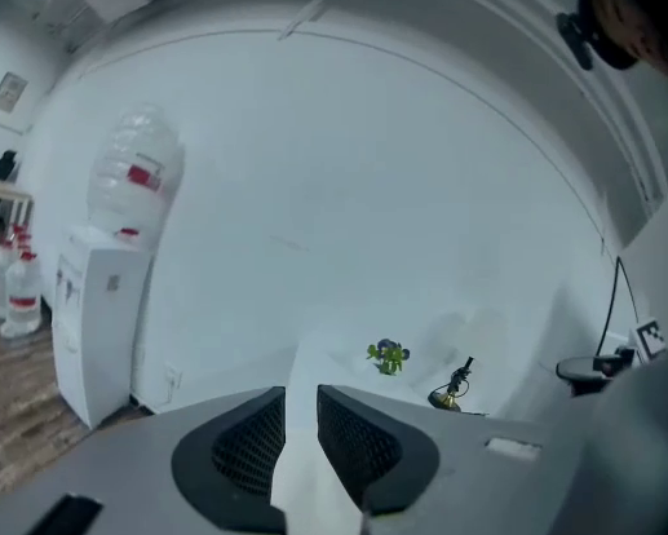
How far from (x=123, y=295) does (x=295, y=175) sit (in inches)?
32.57

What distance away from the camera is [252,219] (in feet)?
2.173

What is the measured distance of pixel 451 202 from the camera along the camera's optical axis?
0.728 metres

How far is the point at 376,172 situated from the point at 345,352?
2.201 feet

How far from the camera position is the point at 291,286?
663 mm

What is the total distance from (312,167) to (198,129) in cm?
57.2

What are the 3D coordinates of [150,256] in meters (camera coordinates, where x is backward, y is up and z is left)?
(-0.604, 0.065, 0.755)

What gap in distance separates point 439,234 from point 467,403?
0.771 meters

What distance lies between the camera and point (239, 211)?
2.165 ft

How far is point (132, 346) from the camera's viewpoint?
57.0 cm

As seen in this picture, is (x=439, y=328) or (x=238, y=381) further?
(x=439, y=328)

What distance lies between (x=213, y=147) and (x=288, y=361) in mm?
915

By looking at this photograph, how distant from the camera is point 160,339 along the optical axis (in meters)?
0.602

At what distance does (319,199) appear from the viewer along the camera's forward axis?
2.244 feet

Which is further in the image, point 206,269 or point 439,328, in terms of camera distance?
point 439,328

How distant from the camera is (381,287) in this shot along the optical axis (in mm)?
690

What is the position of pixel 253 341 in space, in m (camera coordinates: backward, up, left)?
(-0.640, -0.272, 0.289)

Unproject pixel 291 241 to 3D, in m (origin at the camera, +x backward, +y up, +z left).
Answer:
(-0.670, 0.095, 0.147)

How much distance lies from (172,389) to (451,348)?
1.218m

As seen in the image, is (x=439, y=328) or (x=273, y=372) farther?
(x=439, y=328)

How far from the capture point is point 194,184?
65.0 centimetres
